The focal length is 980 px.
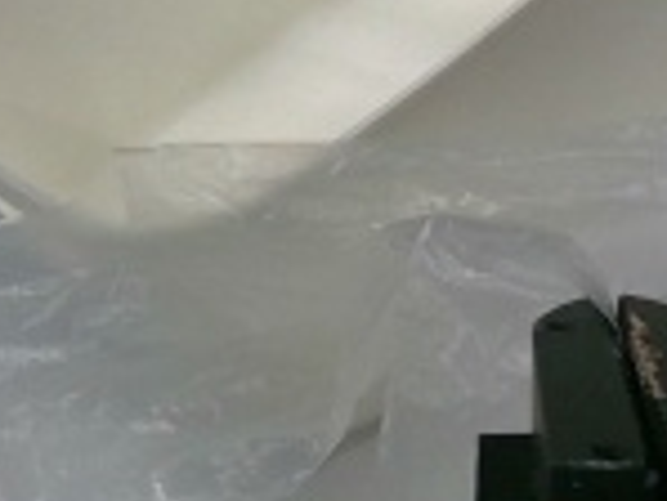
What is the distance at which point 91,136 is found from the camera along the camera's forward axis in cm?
39.2

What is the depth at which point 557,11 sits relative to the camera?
0.24m

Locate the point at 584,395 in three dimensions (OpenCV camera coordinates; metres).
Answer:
(0.023, 0.013, 0.086)

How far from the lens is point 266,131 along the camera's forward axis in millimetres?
392

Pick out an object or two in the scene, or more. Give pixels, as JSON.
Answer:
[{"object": "bag film", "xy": [87, 404]}]

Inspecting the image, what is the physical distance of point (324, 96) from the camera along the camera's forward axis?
0.40 meters

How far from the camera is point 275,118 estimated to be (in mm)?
397

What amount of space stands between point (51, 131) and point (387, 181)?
0.20 metres

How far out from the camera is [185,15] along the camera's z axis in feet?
1.33

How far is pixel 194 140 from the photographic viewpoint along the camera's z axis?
1.323ft

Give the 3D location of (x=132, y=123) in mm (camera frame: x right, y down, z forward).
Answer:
(-75, -49, 402)

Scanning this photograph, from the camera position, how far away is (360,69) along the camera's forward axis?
40.2cm
